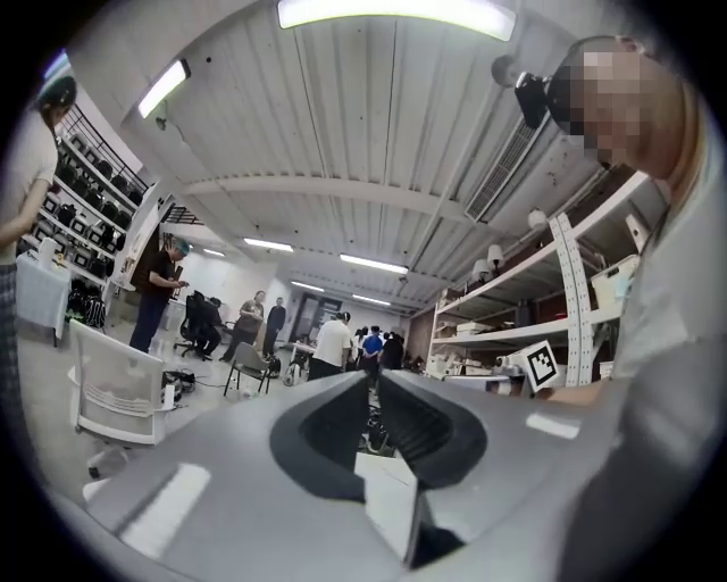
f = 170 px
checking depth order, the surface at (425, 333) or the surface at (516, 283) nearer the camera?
surface at (516, 283)
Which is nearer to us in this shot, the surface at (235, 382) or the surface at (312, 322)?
surface at (235, 382)
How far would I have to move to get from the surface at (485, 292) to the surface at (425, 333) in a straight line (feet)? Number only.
11.4
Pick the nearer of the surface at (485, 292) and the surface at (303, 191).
surface at (485, 292)
